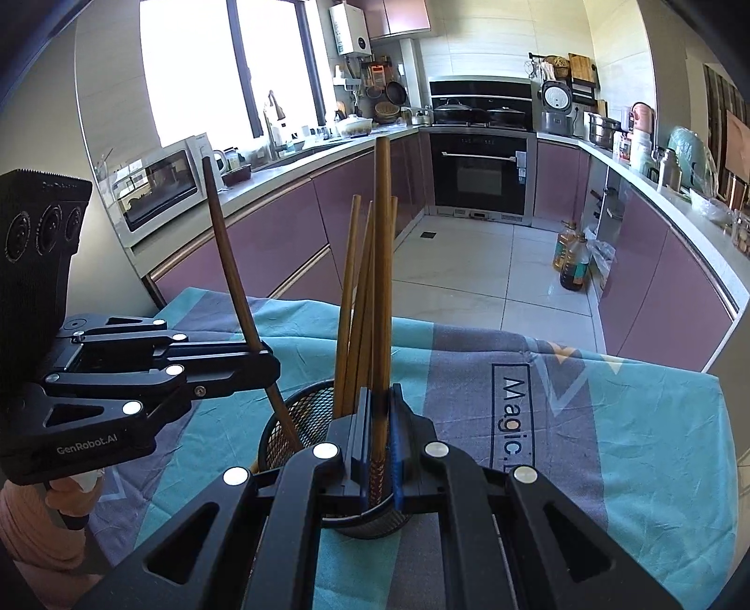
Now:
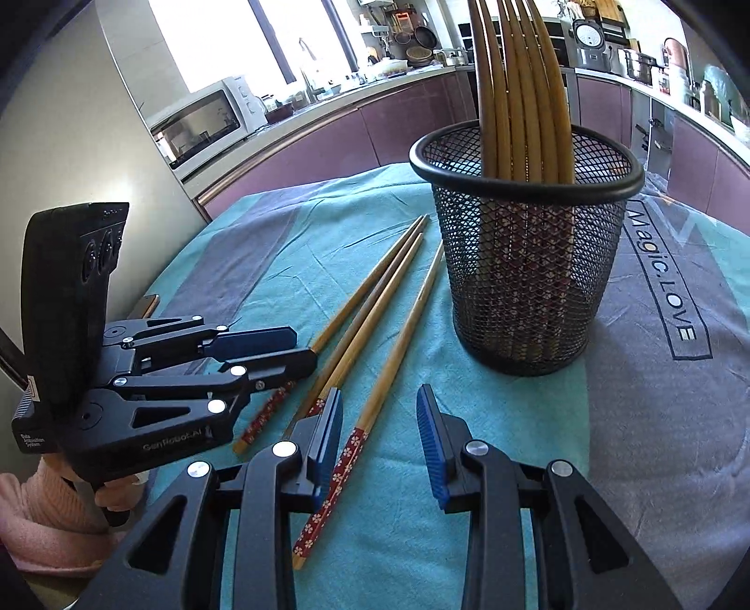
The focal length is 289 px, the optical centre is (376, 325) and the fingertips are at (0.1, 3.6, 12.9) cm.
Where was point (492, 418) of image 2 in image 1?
[330, 560]
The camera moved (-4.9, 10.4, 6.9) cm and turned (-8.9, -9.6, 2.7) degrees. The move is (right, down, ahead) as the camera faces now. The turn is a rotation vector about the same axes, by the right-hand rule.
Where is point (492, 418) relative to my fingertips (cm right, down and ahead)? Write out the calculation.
Match in image 1: (330, 560)
Lens distortion: too large to triangulate
Depth by eye ≈ 11.7 cm
Right of the camera ≈ 5.2 cm
Down from the camera ≈ 4.2 cm
Offset = (right, down, depth) - fingertips = (5.2, 4.2, 11.7) - (0.1, 3.6, 12.9) = (5.1, 0.6, -1.2) cm
Would closing now pinch that exact spot? no
